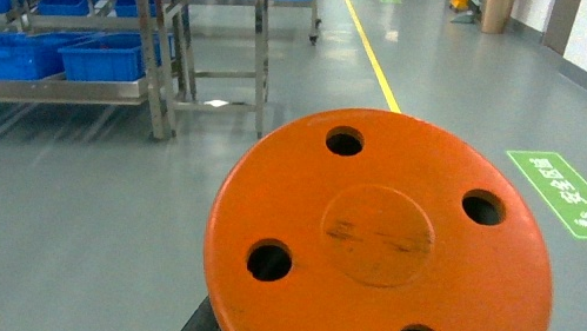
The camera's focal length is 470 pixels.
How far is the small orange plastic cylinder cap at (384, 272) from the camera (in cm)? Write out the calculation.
Actual span: about 4.6 cm
Edges: (221, 327), (534, 222)
Apparent span = sqrt((534 - 221)^2 + (327 - 222)^2) = 330 px
Depth = focal length * actual span / apparent span = 470 * 4.6 / 330 = 6.6 cm
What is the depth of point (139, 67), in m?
2.20
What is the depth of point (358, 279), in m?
0.06
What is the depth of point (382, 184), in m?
0.07
